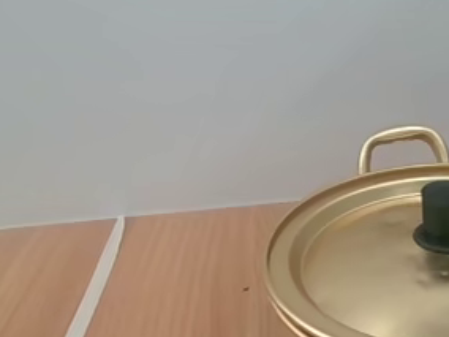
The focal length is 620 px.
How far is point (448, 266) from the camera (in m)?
0.264
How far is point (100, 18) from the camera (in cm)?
42.3
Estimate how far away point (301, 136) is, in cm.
47.0
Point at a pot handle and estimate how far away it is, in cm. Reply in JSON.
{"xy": [408, 132], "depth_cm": 35.9}
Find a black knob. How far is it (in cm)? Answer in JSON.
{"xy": [446, 201], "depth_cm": 26.5}
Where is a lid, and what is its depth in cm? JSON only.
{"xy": [446, 261], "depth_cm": 26.6}
